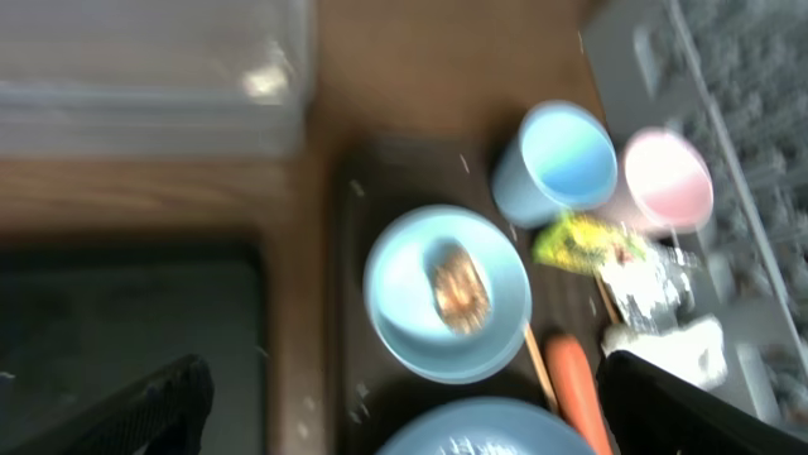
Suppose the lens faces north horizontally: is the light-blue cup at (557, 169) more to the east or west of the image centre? east
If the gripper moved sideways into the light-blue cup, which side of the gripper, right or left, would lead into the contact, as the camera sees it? right
